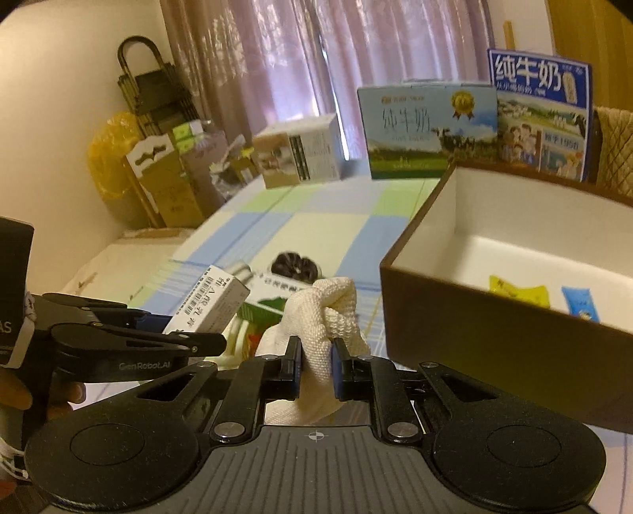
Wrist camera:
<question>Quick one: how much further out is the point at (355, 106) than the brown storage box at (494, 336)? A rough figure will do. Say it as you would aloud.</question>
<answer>One hundred twenty centimetres</answer>
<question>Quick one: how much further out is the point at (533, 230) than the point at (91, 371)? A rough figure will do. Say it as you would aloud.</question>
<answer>Twenty-one centimetres</answer>
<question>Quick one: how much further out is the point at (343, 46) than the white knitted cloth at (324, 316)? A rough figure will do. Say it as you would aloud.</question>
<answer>One hundred two centimetres</answer>
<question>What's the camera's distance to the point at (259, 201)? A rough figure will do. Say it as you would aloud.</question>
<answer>Sixty-four centimetres</answer>
